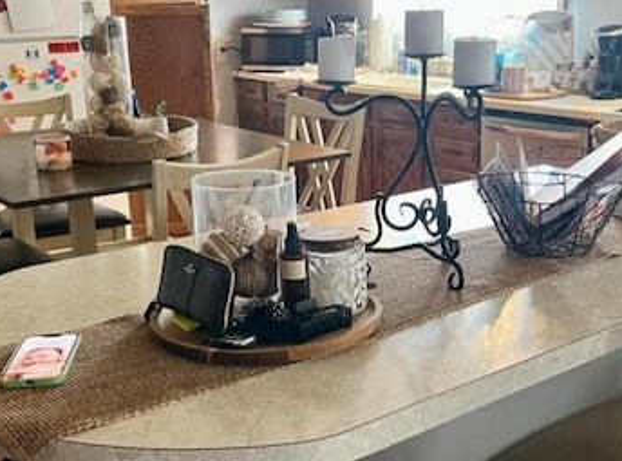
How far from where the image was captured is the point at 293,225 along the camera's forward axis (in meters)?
1.21

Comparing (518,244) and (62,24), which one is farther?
(62,24)

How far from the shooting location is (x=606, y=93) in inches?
149

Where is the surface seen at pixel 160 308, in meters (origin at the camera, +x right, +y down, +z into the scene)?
(-0.22, 0.11, 1.29)

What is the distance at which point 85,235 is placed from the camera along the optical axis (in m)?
2.76

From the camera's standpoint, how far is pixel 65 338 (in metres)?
1.23

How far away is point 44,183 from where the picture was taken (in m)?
2.54

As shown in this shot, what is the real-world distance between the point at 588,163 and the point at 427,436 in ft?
1.88

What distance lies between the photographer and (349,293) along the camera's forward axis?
4.10ft

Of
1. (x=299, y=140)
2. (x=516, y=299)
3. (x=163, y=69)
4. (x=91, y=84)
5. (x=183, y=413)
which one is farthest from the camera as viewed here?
(x=163, y=69)

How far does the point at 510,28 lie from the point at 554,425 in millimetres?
3432

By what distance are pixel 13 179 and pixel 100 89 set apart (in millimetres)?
471

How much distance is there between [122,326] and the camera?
1.31 m

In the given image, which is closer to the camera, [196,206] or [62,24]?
[196,206]

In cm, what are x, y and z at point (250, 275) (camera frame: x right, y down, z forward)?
(-8, 6, 124)

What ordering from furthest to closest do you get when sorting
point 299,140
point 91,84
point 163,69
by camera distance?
1. point 163,69
2. point 299,140
3. point 91,84

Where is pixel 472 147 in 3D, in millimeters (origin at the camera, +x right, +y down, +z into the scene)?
(742, -380, 4064)

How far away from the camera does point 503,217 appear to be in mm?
1565

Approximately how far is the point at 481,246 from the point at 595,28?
2896mm

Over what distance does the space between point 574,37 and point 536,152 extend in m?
0.92

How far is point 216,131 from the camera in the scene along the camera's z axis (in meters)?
3.41

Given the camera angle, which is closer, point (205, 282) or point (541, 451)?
point (205, 282)

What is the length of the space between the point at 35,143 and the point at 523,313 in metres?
1.92
